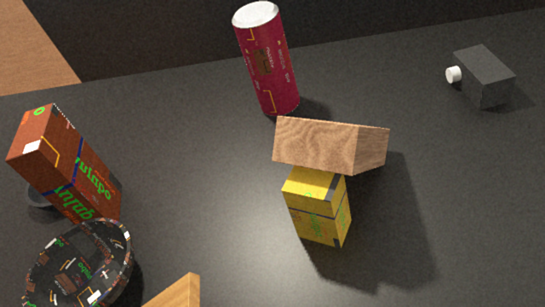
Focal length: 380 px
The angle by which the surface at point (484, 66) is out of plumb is 90 deg.
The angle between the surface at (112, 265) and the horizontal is 1 deg.
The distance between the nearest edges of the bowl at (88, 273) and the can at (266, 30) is 21.8 cm.
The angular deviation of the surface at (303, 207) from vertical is 0 deg.
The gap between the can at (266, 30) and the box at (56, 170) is 20.1 cm.
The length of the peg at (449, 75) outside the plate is 1.0 cm.
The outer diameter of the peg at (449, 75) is 1.7 cm.
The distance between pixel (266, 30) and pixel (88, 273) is 31.3 cm.
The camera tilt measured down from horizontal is 44 deg.
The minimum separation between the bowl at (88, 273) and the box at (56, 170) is 0.5 cm.
